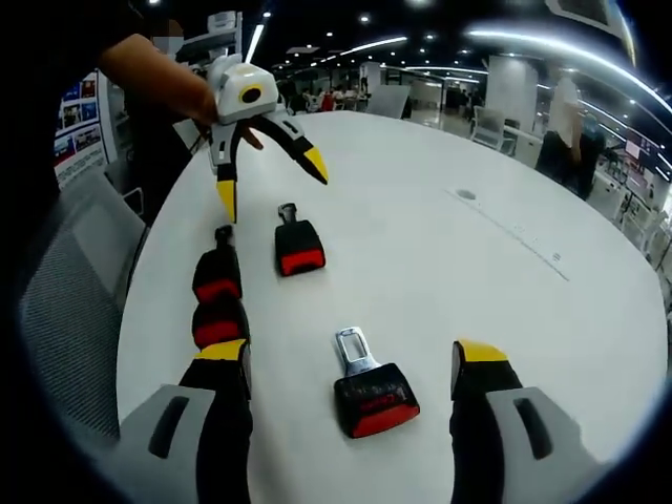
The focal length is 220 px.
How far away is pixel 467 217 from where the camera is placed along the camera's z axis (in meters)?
0.347

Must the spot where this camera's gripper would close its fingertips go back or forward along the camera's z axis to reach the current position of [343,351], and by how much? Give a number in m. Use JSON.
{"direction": "forward", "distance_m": 0.046}

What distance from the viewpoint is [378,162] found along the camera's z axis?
1.814ft

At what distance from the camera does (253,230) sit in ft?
1.051

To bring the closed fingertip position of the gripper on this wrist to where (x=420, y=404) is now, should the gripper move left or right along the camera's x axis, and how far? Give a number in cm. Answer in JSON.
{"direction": "right", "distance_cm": 5.6}

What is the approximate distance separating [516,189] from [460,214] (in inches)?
12.97

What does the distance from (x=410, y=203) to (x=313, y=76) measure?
6477 mm

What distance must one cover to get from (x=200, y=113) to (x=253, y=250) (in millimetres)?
215

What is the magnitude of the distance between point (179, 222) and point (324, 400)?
41.8 centimetres

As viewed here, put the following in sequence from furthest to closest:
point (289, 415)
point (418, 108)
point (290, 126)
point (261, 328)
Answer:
1. point (418, 108)
2. point (290, 126)
3. point (261, 328)
4. point (289, 415)

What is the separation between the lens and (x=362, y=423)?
0.353 ft

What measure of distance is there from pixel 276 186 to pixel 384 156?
1.057 feet

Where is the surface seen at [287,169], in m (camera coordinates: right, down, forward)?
(-0.142, -0.212, 0.539)

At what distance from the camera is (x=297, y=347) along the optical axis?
0.179m

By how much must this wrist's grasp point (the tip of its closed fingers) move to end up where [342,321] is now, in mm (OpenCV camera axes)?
(-3, 4, 74)

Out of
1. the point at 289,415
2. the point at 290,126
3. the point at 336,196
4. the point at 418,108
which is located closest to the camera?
the point at 289,415

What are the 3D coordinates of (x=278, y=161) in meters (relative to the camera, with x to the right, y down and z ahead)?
(-0.188, -0.268, 0.606)

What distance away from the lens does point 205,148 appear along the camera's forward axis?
3.024ft

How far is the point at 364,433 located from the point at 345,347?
80 mm

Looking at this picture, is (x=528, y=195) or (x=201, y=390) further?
(x=528, y=195)

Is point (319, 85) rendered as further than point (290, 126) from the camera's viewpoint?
Yes

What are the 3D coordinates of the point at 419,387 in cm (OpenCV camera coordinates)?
(6.2, 10.9, 14.6)

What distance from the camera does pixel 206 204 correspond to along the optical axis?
40.8 cm

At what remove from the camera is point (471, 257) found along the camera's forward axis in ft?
0.870

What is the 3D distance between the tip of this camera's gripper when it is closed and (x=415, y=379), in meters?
0.074

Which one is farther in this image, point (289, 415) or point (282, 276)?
point (282, 276)

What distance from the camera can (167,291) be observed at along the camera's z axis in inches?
8.70
